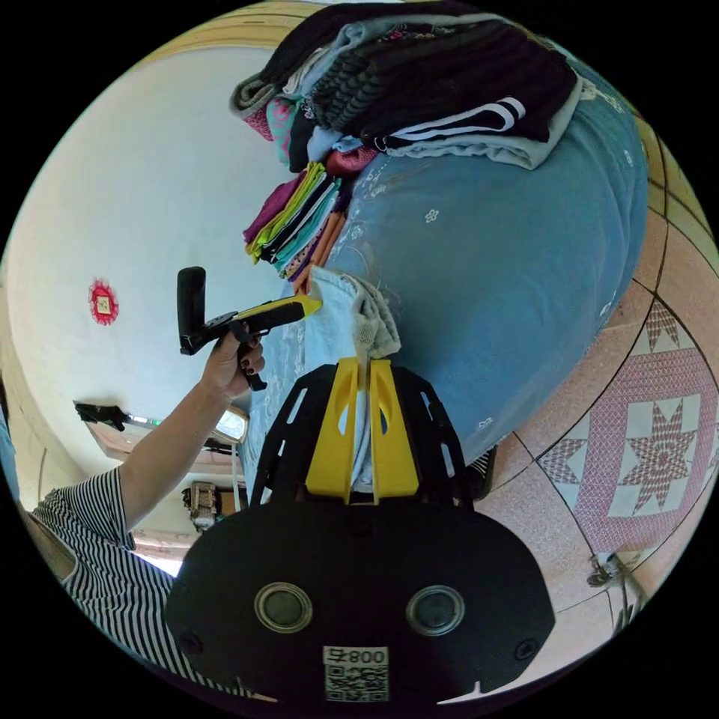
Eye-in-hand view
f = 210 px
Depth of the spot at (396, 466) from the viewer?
approximately 6.6 cm
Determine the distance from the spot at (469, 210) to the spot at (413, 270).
approximately 15.7 cm
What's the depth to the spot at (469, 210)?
approximately 27.4 cm
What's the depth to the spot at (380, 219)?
approximately 49.8 cm
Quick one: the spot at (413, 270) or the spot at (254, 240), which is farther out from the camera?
the spot at (254, 240)
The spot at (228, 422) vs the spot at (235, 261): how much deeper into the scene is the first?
approximately 77.2 cm
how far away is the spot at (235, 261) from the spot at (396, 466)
approximately 158.0 cm
